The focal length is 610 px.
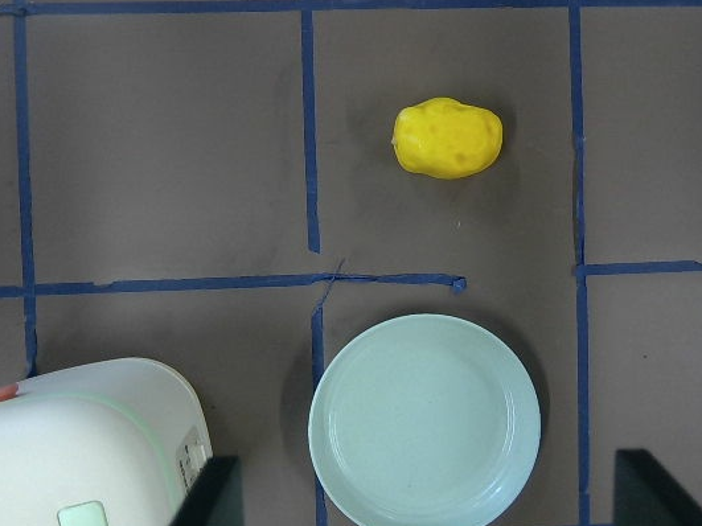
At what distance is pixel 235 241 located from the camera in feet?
1.757

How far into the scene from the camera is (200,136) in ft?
1.736

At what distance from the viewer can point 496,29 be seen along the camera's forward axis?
52.2 centimetres

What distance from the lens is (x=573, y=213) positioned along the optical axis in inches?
20.99

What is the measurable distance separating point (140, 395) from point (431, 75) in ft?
1.132

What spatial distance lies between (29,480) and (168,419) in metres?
0.090

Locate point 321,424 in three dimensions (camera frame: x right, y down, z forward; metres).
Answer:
(-0.025, 0.138, 0.530)

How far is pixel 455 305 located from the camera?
0.539 meters

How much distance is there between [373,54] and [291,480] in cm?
38.1

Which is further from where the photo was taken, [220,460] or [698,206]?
[698,206]

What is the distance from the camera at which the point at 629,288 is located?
0.538 meters

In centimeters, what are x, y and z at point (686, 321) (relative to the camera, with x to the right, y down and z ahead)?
(30.4, 5.3, 53.9)

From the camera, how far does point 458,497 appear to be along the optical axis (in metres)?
0.542

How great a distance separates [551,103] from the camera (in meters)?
0.526

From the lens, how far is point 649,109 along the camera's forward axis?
527 mm

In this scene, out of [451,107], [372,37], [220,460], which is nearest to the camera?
[220,460]

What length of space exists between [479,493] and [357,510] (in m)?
0.108

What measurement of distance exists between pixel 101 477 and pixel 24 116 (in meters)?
0.324

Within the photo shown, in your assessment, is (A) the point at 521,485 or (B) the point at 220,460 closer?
(B) the point at 220,460

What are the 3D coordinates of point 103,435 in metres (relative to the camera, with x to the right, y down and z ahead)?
(-0.145, 0.101, 0.372)

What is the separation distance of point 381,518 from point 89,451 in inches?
10.63

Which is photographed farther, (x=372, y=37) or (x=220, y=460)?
(x=372, y=37)

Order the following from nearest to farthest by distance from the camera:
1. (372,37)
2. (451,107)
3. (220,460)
(220,460)
(451,107)
(372,37)
